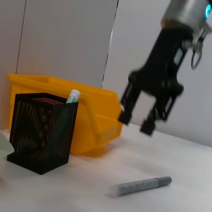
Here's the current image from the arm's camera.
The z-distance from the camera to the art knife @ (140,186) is 0.415m.
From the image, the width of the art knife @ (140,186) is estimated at 0.016m.
